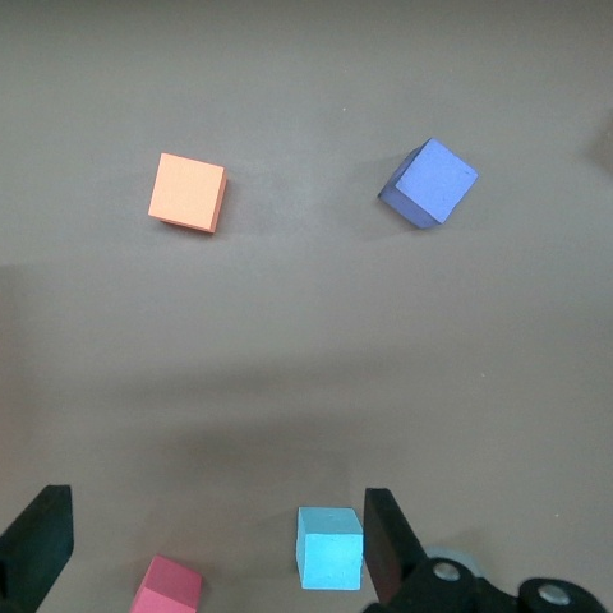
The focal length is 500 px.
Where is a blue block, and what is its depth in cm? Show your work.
Position in the image: (433, 179)
Edge pixels: (405, 216), (453, 153)
Span in the image = √((453 − 405)² + (216 − 153)²) = 79 px
Real span ≈ 7.3 cm
Distance = focal length × real span / span in the image = 500 × 7.3 / 79 = 46.2 cm
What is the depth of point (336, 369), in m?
0.54
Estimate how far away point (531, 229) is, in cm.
52.7
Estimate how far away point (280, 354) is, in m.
0.53
